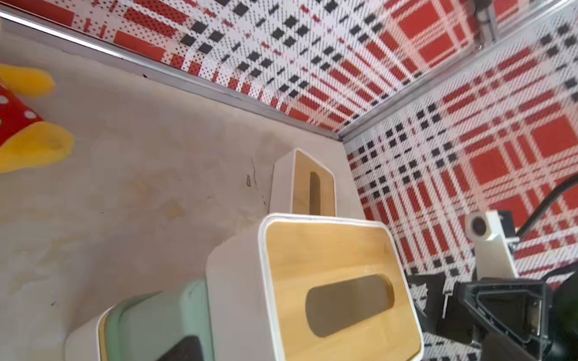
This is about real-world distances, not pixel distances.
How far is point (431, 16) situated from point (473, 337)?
552 mm

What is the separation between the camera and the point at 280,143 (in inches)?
25.63

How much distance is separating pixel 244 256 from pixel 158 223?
0.891 ft

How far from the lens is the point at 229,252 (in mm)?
185

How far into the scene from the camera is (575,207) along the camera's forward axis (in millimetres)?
505

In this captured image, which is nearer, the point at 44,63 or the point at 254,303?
the point at 254,303

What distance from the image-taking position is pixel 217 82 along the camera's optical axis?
2.013 ft

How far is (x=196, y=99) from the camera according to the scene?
1.771 ft

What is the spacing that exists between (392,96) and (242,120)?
1.433 feet

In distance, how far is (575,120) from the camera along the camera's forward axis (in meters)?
0.513

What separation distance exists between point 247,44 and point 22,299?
45.1 cm

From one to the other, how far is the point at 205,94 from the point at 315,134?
32.5 cm

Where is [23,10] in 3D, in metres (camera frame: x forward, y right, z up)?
(0.434, -0.324, 0.198)

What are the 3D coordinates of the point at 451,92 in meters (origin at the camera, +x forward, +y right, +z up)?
(0.696, 0.425, 0.216)

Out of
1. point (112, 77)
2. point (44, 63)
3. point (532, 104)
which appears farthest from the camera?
point (532, 104)

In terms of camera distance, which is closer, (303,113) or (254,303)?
(254,303)

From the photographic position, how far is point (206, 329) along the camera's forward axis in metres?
0.192

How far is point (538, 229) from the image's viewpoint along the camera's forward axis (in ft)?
1.794

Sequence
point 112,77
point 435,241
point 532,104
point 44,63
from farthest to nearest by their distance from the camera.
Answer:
point 435,241 → point 532,104 → point 112,77 → point 44,63

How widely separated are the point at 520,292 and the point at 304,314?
0.191 meters

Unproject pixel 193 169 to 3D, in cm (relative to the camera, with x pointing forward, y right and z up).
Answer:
(47.7, -14.0, 1.5)

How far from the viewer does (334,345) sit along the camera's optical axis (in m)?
0.182

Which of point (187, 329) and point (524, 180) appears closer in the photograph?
point (187, 329)
